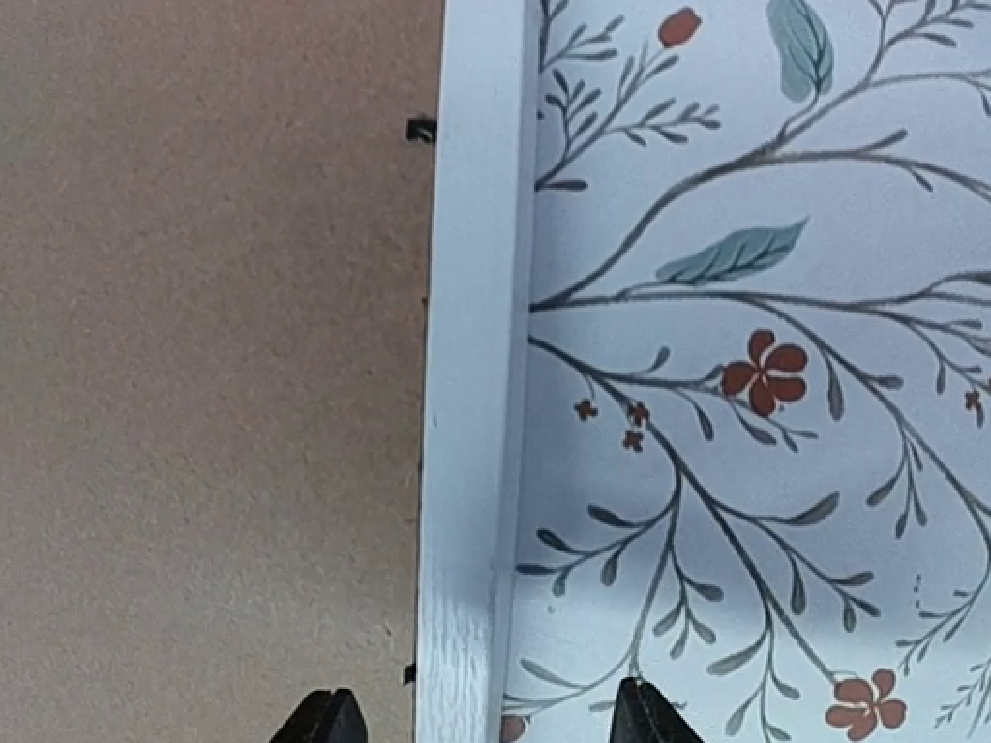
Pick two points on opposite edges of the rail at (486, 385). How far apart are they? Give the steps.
Physical span ≈ 1.7 cm
Opposite edges: (424, 382), (523, 387)
Span in the image = √((523 − 424)² + (387 − 382)²) = 99 px
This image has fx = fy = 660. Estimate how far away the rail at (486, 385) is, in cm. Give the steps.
Depth = focal length × physical span ÷ span in the image = 660 × 1.7 ÷ 99 = 11.3 cm
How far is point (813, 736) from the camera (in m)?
0.114
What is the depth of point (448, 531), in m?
0.118
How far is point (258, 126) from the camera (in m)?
0.126
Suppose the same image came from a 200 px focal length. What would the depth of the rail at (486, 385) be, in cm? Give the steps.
Depth = focal length × physical span ÷ span in the image = 200 × 1.7 ÷ 99 = 3.4 cm
